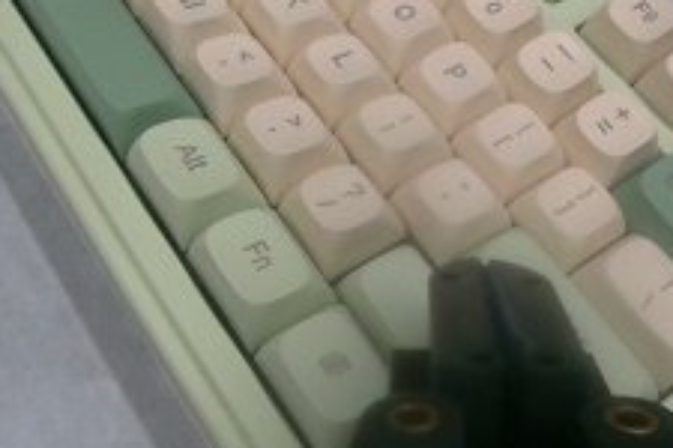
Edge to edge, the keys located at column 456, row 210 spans 1.7 centimeters.
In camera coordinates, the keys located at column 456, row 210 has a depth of 12.0 centimeters.
